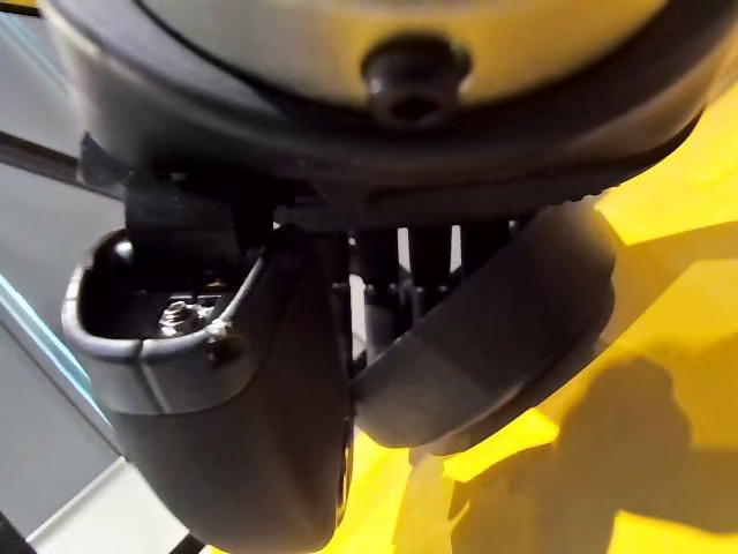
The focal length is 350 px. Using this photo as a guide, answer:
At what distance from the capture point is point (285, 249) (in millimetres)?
60

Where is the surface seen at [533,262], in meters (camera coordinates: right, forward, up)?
(0.037, 0.083, 0.005)

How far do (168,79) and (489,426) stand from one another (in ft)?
0.334

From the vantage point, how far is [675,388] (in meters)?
0.103

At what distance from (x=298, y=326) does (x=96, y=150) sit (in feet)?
0.162

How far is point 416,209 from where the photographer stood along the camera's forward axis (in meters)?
0.064

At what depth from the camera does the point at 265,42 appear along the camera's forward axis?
44 millimetres

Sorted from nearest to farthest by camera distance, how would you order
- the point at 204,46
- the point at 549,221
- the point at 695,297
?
the point at 204,46
the point at 549,221
the point at 695,297

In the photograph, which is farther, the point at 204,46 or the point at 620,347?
the point at 620,347

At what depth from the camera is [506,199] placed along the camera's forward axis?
0.062m

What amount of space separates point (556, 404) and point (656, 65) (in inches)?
4.43

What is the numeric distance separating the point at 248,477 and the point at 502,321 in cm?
6.2

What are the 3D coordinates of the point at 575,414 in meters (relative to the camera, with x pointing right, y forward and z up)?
(0.069, 0.121, -0.046)

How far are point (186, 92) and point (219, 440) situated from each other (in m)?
0.052

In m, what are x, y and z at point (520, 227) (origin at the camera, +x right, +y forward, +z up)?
(0.034, 0.082, 0.013)

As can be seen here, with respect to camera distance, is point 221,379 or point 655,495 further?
point 655,495

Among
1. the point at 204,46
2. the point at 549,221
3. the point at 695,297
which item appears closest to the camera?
the point at 204,46

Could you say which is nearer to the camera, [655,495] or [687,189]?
[655,495]

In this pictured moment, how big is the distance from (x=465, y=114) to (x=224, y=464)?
0.225 feet

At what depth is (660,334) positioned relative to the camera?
0.384 feet

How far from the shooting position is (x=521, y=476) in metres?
0.122

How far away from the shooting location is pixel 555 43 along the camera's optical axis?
4.5cm

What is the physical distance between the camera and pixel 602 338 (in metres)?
0.130
